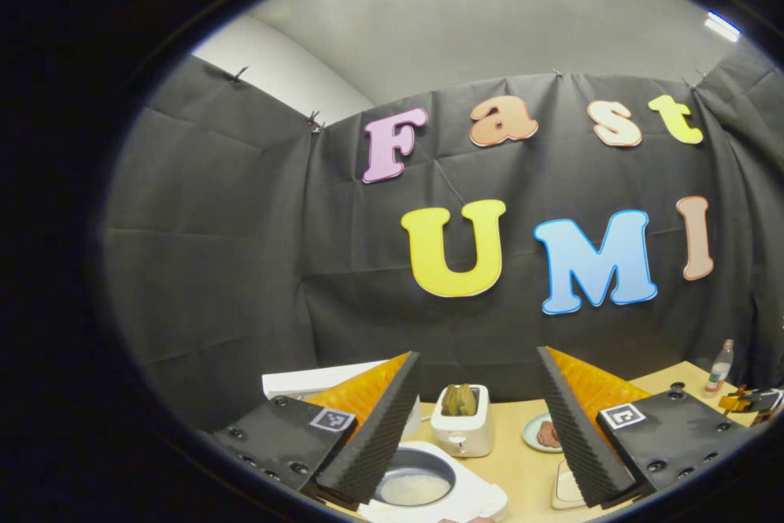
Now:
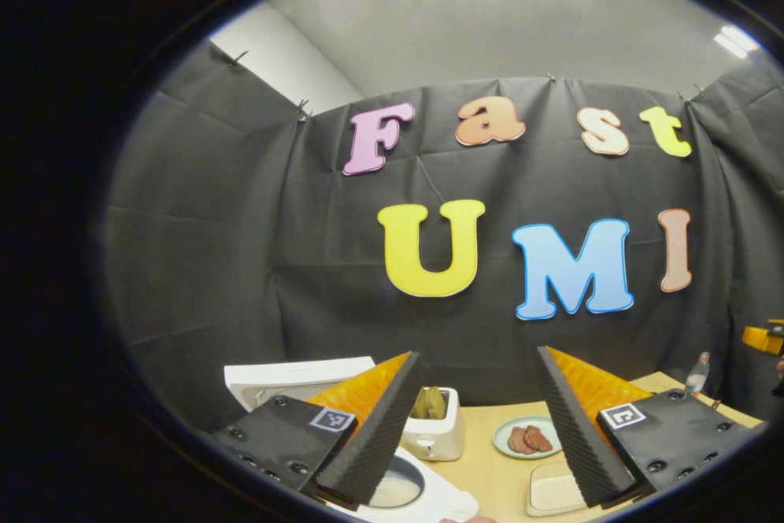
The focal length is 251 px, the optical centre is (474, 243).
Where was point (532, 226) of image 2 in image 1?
[553, 222]
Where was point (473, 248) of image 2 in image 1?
[497, 247]
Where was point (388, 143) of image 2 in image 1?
[405, 149]
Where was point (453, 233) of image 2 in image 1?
[476, 233]
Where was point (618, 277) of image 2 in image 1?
[640, 268]
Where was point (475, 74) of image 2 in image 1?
[483, 75]
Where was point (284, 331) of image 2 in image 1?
[315, 338]
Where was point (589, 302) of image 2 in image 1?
[614, 293]
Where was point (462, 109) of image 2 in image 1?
[474, 110]
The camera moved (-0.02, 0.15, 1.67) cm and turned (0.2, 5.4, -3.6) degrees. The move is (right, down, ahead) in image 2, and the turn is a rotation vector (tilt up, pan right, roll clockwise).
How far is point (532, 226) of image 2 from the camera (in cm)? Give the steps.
Match in image 1: (553, 222)
Lens distortion: small
With the camera's turn undone = (553, 222) rotated by (-0.2, -5.4, 3.6) degrees = (529, 228)
Shift in x = 529 - 532 = -3 px, too small to triangulate
Depth ~ 74.1 cm
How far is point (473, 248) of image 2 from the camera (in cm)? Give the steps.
Match in image 1: (497, 247)
Lens distortion: small
With the camera's turn undone = (497, 247) rotated by (-0.2, -5.4, 3.6) degrees = (473, 249)
Shift in y = 249 - 248 = 1 px, too small to triangulate
Depth ~ 77.2 cm
